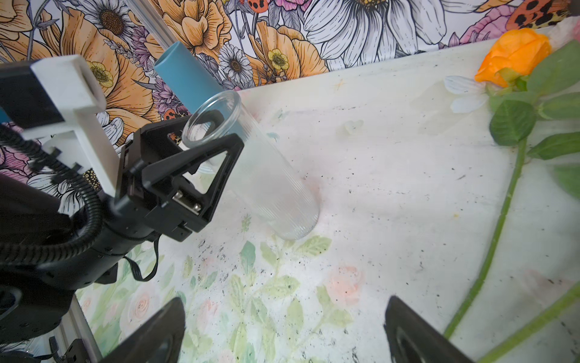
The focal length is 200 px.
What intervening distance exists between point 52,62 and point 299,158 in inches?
12.75

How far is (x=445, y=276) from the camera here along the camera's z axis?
0.214 metres

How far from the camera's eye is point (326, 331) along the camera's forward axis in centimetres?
23.8

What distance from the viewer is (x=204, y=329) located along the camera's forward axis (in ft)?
1.014

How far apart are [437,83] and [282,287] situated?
0.394 m

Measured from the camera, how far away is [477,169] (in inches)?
9.79

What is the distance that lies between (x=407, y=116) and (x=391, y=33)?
0.653ft

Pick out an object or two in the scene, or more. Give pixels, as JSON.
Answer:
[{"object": "clear ribbed glass cylinder vase", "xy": [269, 188]}]

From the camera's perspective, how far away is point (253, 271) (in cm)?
32.1

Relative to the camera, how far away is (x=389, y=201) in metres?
0.279

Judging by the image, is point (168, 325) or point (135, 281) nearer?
point (168, 325)

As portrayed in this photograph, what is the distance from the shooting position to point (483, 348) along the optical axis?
179 millimetres

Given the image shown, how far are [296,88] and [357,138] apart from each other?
255mm

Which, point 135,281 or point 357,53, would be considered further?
point 357,53

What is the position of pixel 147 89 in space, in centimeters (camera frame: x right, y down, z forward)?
(-42.9, -29.3, 63.6)

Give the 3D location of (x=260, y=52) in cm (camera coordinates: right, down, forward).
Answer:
(-6.8, -36.0, 57.1)

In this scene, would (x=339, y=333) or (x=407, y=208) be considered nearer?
(x=339, y=333)

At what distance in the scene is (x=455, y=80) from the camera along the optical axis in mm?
324
